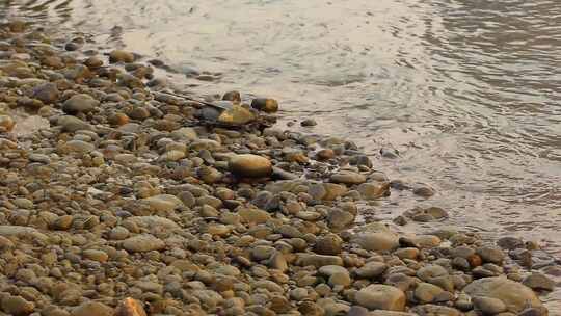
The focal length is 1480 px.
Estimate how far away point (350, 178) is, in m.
9.113
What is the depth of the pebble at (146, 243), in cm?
732.9
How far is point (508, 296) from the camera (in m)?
6.744
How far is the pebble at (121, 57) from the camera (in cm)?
1398.7
